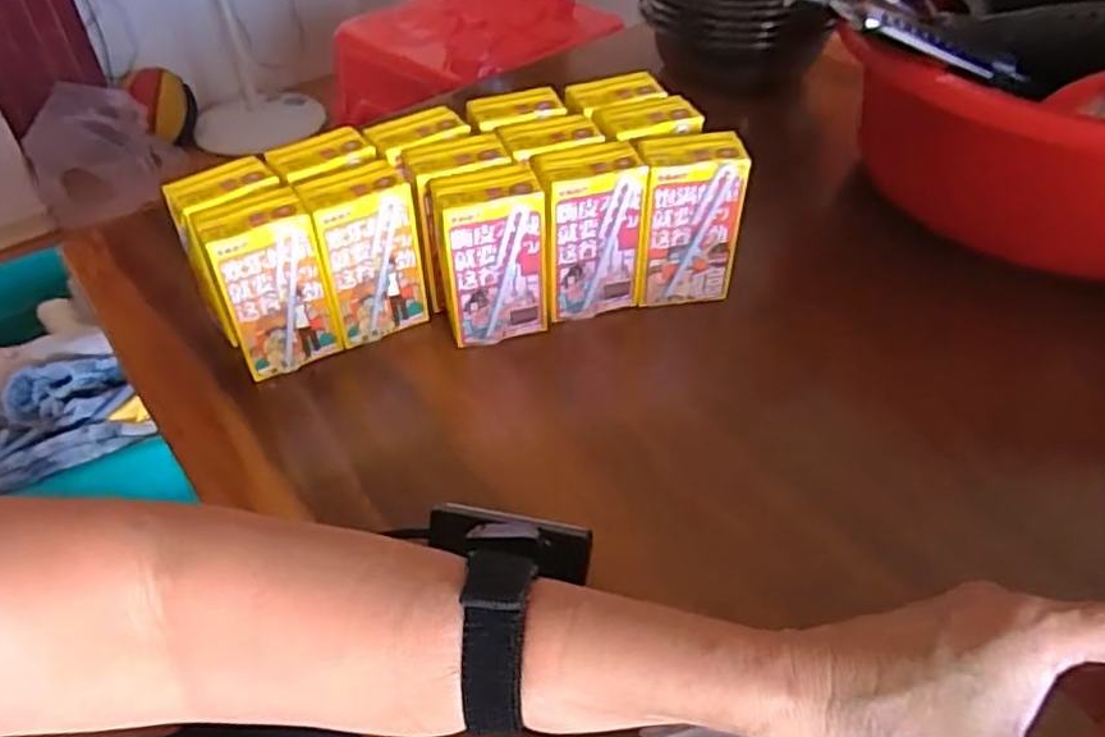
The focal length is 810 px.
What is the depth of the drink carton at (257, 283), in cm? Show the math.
Endpoints: (234, 195), (299, 370)
True span ≈ 12.0 cm
Span in pixels = √((299 - 234)² + (370 - 195)²) = 187 px
Depth = focal length · true span / span in pixels = 810 · 12.0 / 187 = 52.0 cm
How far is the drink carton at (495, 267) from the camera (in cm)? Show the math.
Endpoints: (482, 166), (498, 344)
True span ≈ 11.7 cm
Span in pixels = √((498 - 482)² + (344 - 166)²) = 179 px
Depth = focal length · true span / span in pixels = 810 · 11.7 / 179 = 52.9 cm
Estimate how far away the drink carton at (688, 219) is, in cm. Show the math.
Endpoints: (697, 133), (699, 303)
True span ≈ 11.6 cm
Span in pixels = √((699 - 697)² + (303 - 133)²) = 170 px
Depth = focal length · true span / span in pixels = 810 · 11.6 / 170 = 55.3 cm
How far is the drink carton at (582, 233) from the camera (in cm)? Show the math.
Endpoints: (584, 143), (604, 315)
True span ≈ 11.6 cm
Span in pixels = √((604 - 584)² + (315 - 143)²) = 173 px
Depth = focal length · true span / span in pixels = 810 · 11.6 / 173 = 54.3 cm
